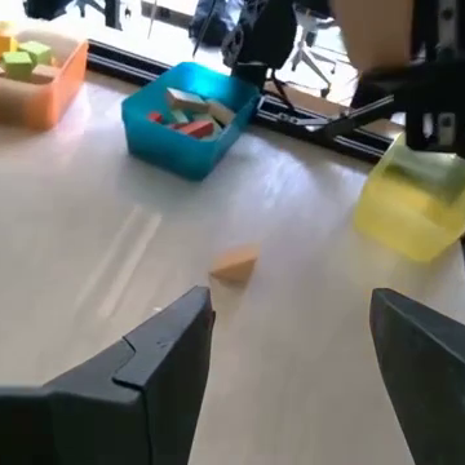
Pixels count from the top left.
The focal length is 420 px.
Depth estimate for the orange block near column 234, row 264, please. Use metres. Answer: 0.431
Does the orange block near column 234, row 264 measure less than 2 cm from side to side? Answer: No
